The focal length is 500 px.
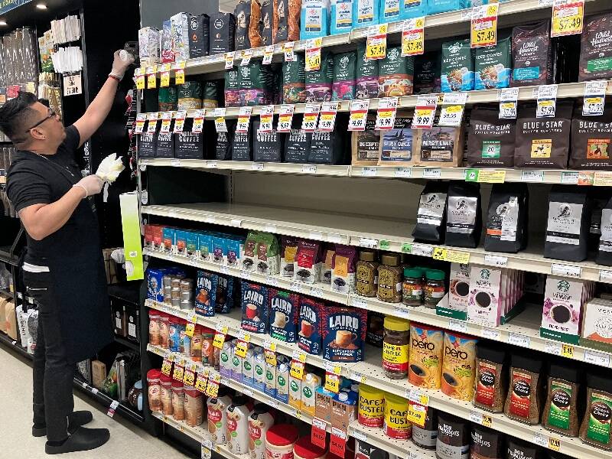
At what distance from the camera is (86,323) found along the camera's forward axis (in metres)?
3.19

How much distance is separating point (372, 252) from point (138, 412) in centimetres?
225

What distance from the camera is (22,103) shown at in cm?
290

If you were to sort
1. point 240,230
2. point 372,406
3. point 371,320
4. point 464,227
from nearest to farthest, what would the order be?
point 464,227, point 372,406, point 371,320, point 240,230

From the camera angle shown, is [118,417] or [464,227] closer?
[464,227]

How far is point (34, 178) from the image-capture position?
112 inches

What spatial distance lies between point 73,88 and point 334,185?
7.61 ft

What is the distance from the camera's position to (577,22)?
5.28ft

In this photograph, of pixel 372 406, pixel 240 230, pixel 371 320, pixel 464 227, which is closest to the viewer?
pixel 464 227

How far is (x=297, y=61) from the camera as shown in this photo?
7.96 ft

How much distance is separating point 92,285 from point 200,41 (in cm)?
166

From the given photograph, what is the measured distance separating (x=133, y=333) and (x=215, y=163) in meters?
1.54

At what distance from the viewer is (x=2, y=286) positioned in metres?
5.30

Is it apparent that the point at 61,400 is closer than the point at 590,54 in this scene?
No

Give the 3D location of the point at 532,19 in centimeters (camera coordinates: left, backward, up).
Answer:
(-89, -196, 82)

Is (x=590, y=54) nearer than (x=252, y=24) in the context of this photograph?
Yes

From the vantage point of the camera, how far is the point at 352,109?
219 cm

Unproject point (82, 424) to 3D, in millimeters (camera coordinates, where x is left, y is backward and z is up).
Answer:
(1620, -3619, -1410)

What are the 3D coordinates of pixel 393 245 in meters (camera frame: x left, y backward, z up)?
(-0.38, -2.14, -0.07)

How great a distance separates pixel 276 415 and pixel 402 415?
39.5 inches

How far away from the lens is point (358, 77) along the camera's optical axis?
224 centimetres

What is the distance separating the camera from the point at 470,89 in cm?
192

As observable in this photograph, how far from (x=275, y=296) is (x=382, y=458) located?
3.20 feet
